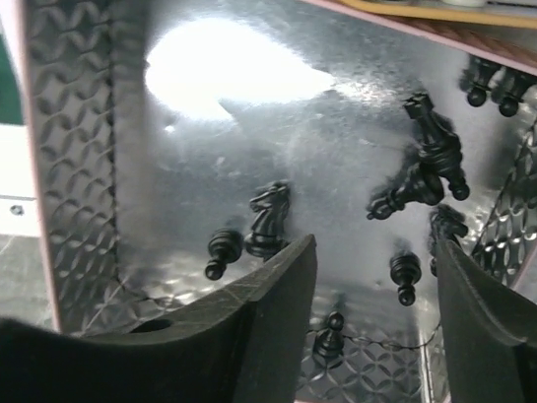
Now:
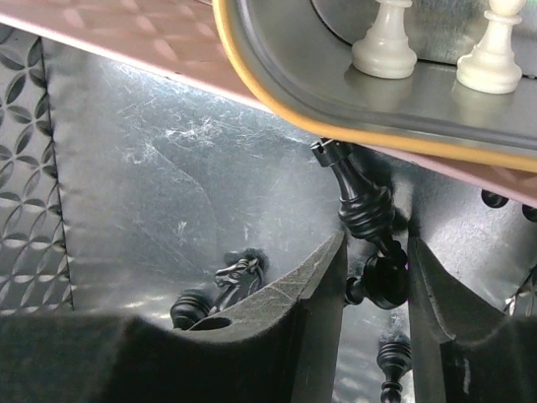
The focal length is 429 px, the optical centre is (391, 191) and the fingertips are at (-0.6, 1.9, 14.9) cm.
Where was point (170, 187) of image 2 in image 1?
[211, 124]
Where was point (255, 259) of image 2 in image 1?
[283, 186]
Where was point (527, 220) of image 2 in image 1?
[504, 117]
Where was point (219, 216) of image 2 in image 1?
[252, 148]
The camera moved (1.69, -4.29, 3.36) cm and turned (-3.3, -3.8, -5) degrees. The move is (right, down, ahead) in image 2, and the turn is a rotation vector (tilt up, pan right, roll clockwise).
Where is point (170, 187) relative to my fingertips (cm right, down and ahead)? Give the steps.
Match in image 1: (211, 124)
Lens distortion: small
With the camera's turn undone = (211, 124) rotated by (3.3, 3.8, 5) degrees = (249, 86)
Disparity in y = 86 - 187 = -101 px
Pixels from centre = 86 - 191 = -105 px
Depth = (focal length × move down - pixels from centre × move ahead) / disparity = (429 × (-4.29) - (-105) × 3.36) / (-101) = (-1840.41 - (-352.8)) / (-101) = -1487.61 / (-101) = 14.7 cm
Right of the camera = (x - centre x) × depth / focal length = (170 - 391) × 14.7 / 429 = -7.6 cm
Down from the camera = (y - centre y) × depth / focal length = (187 - 191) × 14.7 / 429 = -0.1 cm
From the fingertips = (right, down, depth) - fingertips = (-7.6, -0.1, 14.7) - (-0.6, 1.9, 14.9) = (-7.0, -2.0, -0.2) cm
Between the fingers? no
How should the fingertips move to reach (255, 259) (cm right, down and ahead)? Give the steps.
Match in image 1: (283, 186)
Lens distortion: small
With the camera's turn undone = (283, 186) rotated by (3.3, 3.8, 5) degrees = (314, 153)
Disparity in y = 153 - 259 = -106 px
Pixels from centre = 153 - 191 = -38 px
Depth = (focal length × move down - pixels from centre × move ahead) / disparity = (429 × (-4.29) - (-38) × 3.36) / (-106) = (-1840.41 - (-127.68)) / (-106) = -1712.73 / (-106) = 16.2 cm
Right of the camera = (x - centre x) × depth / focal length = (255 - 391) × 16.2 / 429 = -5.1 cm
Down from the camera = (y - centre y) × depth / focal length = (259 - 191) × 16.2 / 429 = 2.6 cm
From the fingertips = (right, down, depth) - fingertips = (-5.1, 2.6, 16.2) - (-0.6, 1.9, 14.9) = (-4.5, 0.7, 1.3) cm
Between the fingers? maybe
